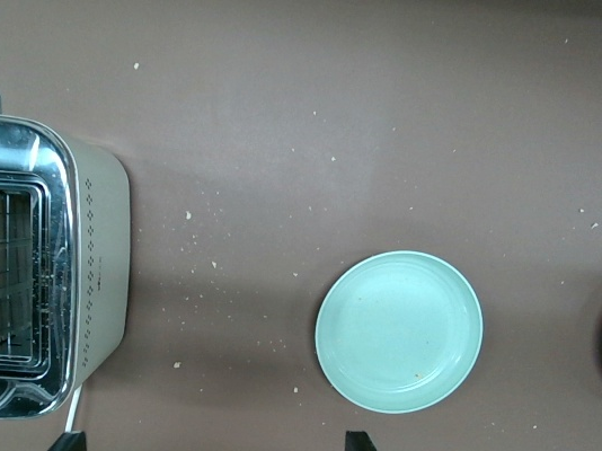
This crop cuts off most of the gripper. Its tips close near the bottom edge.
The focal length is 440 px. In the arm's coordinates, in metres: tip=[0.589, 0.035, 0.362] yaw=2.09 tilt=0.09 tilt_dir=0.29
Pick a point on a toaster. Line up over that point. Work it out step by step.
Toaster: at (2, 295)
Spot straight below the gripper: (242, 274)
Gap right in the picture: about -0.198 m
Gap up in the picture: about 0.015 m, ignoring height (the point only appears below the landing spot because of the viewpoint)
Picture right, in the arm's axes = (cos(yaw), sin(yaw)) = (cos(2.09), sin(2.09)) = (-0.496, 0.868)
Picture up, in the arm's axes = (-sin(yaw), cos(yaw)) = (-0.868, -0.496)
Move = gap right * picture right + gap up * picture up = -0.198 * (-0.496, 0.868) + 0.015 * (-0.868, -0.496) = (0.085, -0.179) m
New position = tip + move = (0.589, 0.035) + (0.085, -0.179) = (0.674, -0.144) m
Length of the move = sqrt(0.085^2 + (-0.179)^2) = 0.198 m
Lined up to begin with (within 0.02 m)? 0.198 >= 0.02, so no
